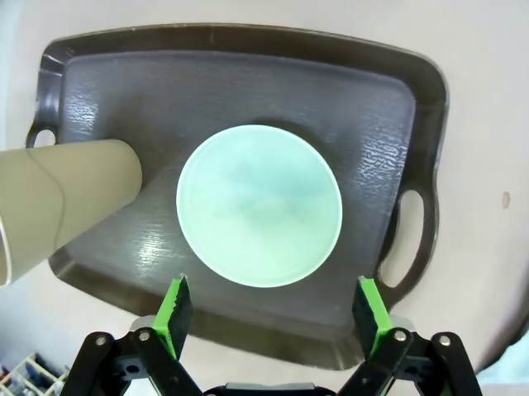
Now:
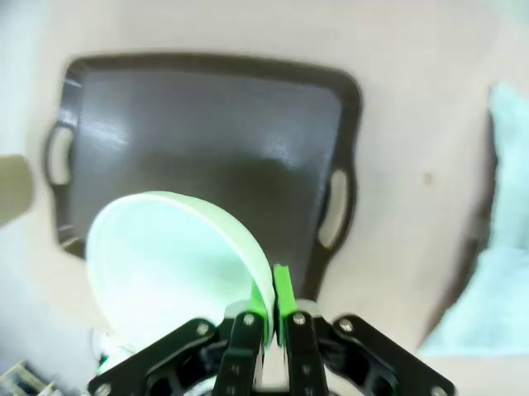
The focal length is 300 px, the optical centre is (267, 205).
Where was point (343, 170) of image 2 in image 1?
[419, 191]
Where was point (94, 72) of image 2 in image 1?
[78, 56]
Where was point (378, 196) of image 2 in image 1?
[452, 221]
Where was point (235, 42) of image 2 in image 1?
[269, 10]
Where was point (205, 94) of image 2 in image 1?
[228, 81]
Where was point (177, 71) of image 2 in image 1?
[187, 50]
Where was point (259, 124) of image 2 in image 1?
[306, 125]
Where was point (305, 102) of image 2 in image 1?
[369, 96]
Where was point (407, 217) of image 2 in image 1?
[480, 244]
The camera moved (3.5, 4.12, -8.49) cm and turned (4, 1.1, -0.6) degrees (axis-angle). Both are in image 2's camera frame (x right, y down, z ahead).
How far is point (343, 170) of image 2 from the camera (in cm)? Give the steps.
Same point in image 1: (419, 191)
Lens distortion: too large to triangulate
Depth by eye ≈ 29.9 cm
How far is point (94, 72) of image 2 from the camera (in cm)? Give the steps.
Same point in image 1: (78, 56)
Lens distortion: too large to triangulate
Depth by eye ≈ 33.7 cm
